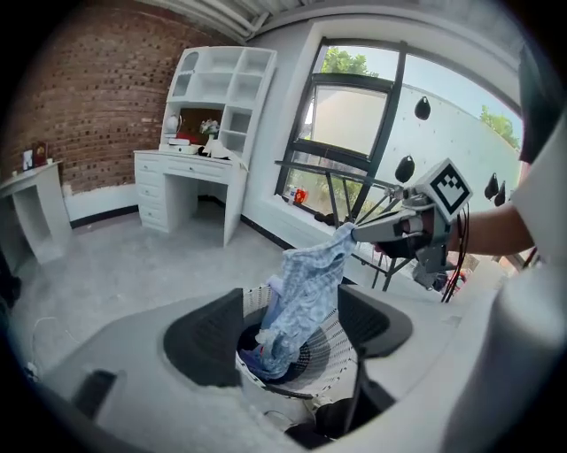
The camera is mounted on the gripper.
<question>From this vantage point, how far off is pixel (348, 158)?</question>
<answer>114.0 centimetres</answer>
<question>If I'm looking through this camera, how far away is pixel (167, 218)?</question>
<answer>99.4 centimetres</answer>
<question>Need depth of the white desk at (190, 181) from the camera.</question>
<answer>126.1 centimetres</answer>
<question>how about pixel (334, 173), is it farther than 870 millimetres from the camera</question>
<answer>no</answer>
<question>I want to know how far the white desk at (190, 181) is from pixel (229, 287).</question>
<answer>120.3 centimetres</answer>
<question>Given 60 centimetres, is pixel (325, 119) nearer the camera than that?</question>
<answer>no</answer>
